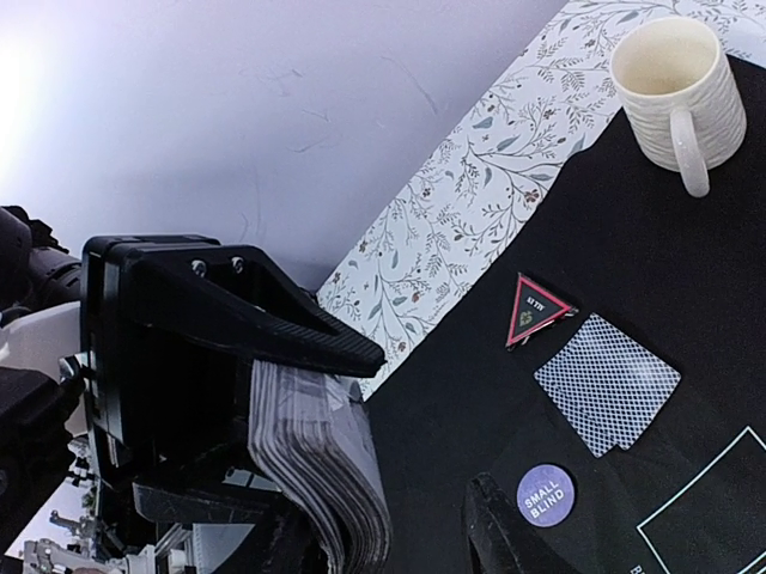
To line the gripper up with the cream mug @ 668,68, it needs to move 23 cm right.
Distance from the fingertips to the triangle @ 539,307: 25 cm.
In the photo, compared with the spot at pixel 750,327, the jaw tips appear lower.
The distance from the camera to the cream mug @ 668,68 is 25 cm.
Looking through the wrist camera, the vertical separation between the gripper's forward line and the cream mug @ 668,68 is 14 cm up.
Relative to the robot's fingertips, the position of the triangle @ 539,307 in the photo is higher.
